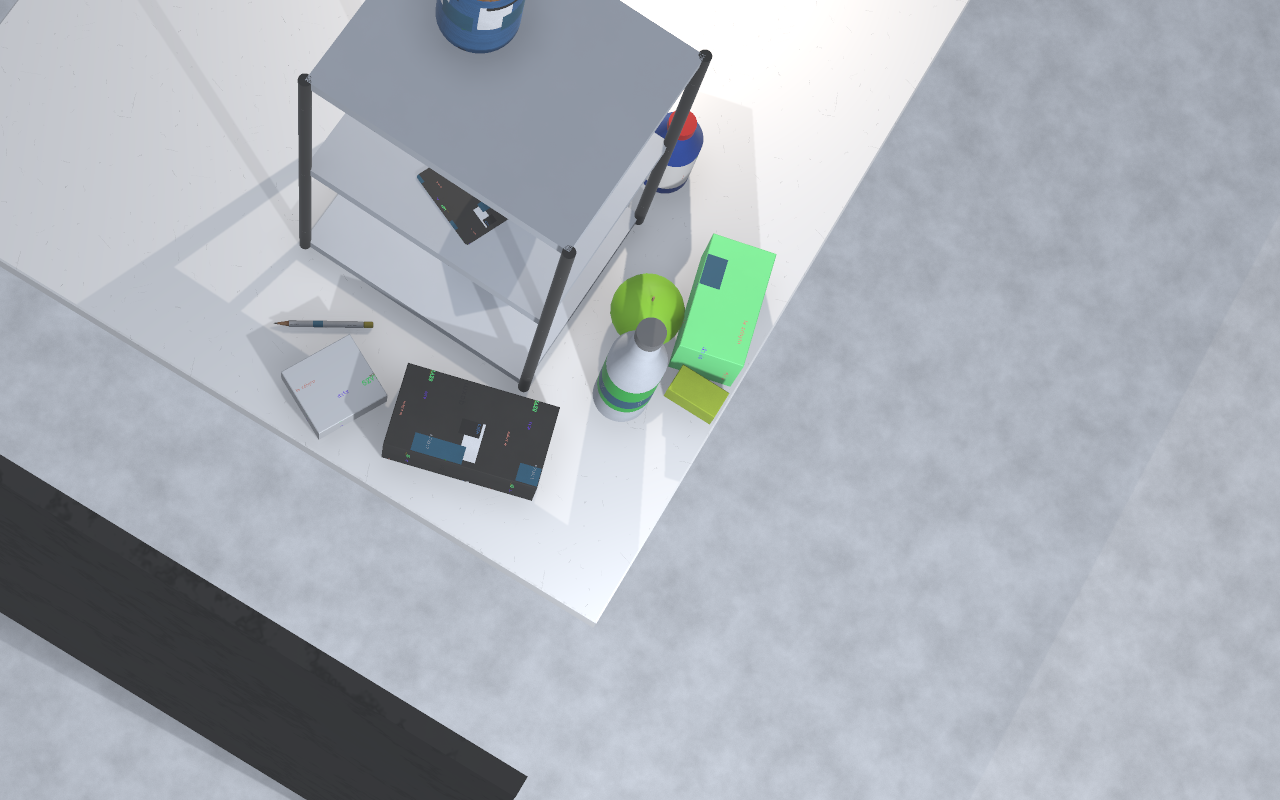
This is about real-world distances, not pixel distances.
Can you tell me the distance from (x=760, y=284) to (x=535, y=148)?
452mm

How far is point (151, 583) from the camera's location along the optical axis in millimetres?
1978

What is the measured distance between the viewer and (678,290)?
2.431 meters

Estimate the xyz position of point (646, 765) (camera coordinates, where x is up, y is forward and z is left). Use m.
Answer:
(-0.495, 3.112, -0.009)

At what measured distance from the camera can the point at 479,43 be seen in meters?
2.022

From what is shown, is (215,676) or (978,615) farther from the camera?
(978,615)

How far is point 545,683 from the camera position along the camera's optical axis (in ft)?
10.241

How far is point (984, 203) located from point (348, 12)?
3.990 feet

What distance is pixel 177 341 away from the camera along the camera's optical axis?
7.858ft

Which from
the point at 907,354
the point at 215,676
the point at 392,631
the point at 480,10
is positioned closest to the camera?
the point at 480,10

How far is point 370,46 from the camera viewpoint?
6.681 ft

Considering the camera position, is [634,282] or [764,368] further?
[764,368]

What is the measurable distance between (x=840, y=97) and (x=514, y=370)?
0.495 meters

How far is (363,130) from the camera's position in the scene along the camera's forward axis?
2.242 meters

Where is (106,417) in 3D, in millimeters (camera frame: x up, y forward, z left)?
(-24, 3133, 727)

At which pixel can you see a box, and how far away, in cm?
[334, 386], 237.8 cm

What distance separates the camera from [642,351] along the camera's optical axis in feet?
7.360

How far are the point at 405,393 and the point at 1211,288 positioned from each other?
1527 mm
